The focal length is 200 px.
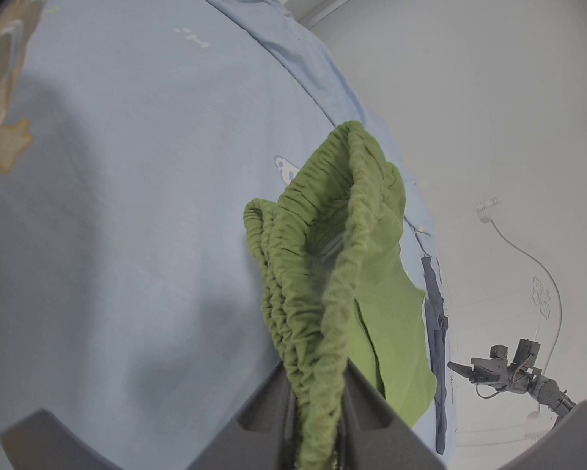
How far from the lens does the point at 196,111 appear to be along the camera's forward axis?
14.2cm

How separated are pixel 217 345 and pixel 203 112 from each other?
0.576 feet

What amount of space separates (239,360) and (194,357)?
2.7 cm

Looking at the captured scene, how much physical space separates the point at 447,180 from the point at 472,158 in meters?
0.310

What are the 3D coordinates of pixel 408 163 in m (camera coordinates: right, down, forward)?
(0.965, -0.635, 1.465)

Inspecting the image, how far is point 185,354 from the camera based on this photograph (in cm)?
8.2

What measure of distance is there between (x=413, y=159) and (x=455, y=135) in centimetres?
40.5

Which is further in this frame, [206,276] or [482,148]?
[482,148]

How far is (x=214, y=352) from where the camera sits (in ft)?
0.303

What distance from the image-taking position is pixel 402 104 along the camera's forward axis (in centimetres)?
112.5

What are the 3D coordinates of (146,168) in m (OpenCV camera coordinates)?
(-0.088, -0.041, 0.101)

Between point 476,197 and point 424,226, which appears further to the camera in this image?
point 476,197

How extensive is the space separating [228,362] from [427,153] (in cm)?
186.4

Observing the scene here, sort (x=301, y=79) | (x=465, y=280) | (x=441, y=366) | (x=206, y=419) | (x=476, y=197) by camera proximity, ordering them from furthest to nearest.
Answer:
(x=476, y=197), (x=465, y=280), (x=441, y=366), (x=301, y=79), (x=206, y=419)

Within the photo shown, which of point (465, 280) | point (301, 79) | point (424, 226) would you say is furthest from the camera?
point (465, 280)

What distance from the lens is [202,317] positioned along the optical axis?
97 millimetres

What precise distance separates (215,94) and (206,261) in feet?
0.538

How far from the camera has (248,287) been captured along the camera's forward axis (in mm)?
124

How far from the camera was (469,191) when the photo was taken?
1.087 meters

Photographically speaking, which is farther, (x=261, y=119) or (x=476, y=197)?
(x=476, y=197)

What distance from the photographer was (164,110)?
0.120m

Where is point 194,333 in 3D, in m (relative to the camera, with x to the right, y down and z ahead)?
(-0.053, 0.050, 0.090)

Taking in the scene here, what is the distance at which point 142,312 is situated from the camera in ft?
0.252
